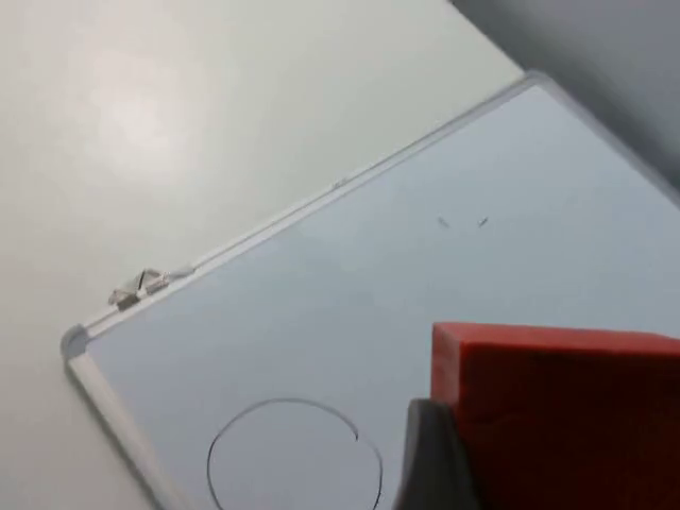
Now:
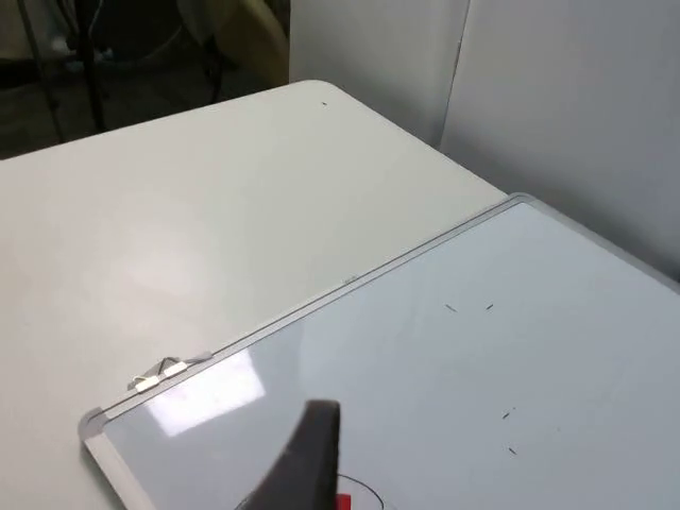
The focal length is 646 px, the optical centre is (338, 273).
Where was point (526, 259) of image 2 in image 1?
[529, 162]
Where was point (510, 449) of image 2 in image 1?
hidden
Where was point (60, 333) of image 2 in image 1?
[35, 232]
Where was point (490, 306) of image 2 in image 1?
[484, 221]
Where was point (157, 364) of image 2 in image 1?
[137, 277]
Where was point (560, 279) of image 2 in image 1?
[560, 190]
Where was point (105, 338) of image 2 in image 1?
[83, 241]
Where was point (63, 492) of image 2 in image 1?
[51, 412]
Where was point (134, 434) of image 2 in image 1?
[117, 354]
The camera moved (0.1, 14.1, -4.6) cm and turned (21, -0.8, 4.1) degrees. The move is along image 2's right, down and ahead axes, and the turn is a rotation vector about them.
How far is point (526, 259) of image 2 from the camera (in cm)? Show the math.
Same point in image 1: (529, 162)
Lens distortion: small
With the camera's turn undone = (529, 162) rotated by (-21, 0.8, -4.1) degrees = (539, 387)
Parallax in y = 387 - 259 = 128 px
Pixels from centre = 387 - 273 = 114 px
Depth = (focal length × move down - pixels from centre × move ahead) / parallax = (646 × 14.1 - 114 × (-4.6)) / 128 = (9108.6 - (-524.4)) / 128 = 9633 / 128 = 75.3 cm
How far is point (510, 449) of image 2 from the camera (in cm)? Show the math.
Same point in image 1: hidden, so can't triangulate
Depth by eye ≈ 54.5 cm
